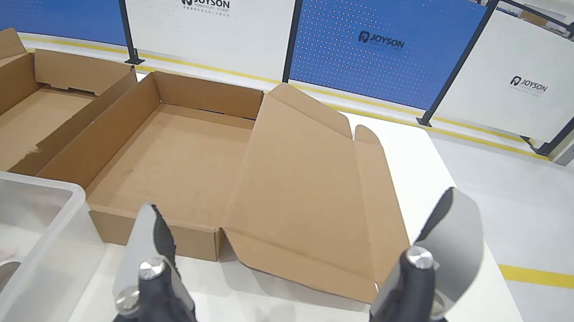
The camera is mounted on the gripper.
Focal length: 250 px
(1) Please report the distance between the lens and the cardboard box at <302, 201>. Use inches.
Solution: 13.1 inches
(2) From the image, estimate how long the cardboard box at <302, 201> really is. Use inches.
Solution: 18.9 inches
